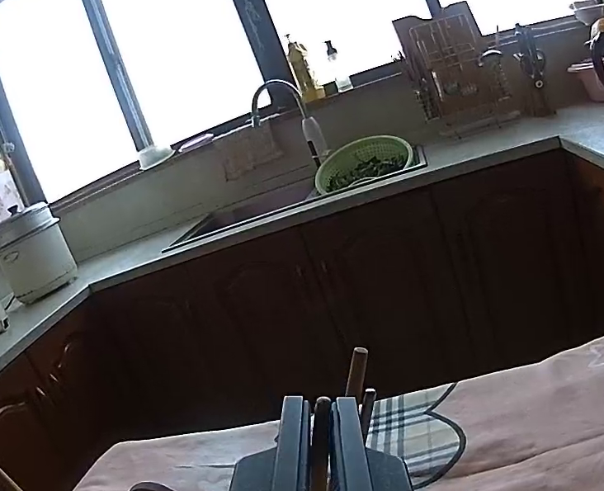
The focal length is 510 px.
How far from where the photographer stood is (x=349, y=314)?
1274 mm

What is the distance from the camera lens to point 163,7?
1782mm

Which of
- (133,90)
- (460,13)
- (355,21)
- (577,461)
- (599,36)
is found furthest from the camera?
(133,90)

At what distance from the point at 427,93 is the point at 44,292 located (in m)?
1.361

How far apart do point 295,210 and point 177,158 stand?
74.5 cm

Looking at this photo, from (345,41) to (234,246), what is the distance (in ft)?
2.927

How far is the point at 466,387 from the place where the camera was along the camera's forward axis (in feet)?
1.441

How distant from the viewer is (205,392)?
143.5cm

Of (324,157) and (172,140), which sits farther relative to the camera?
(172,140)

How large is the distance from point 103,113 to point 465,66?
4.654 ft

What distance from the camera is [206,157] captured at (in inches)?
70.52

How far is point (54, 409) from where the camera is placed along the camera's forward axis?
45.43 inches

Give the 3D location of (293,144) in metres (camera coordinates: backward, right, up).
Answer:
(-1.699, -0.030, 0.340)

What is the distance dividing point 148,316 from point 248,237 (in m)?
0.400

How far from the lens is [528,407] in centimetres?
37.5

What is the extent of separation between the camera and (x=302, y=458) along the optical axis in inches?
3.67

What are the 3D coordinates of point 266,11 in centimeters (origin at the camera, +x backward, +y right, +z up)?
(-170.4, -12.9, 85.1)

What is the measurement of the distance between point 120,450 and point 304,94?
1.386m

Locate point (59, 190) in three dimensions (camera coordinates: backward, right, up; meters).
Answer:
(-2.081, -1.078, 0.259)

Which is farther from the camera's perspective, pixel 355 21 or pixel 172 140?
pixel 172 140

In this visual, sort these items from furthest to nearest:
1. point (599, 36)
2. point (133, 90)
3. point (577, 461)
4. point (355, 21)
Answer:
point (133, 90) → point (355, 21) → point (599, 36) → point (577, 461)

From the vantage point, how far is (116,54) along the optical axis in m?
1.862

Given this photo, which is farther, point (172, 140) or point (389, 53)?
point (172, 140)
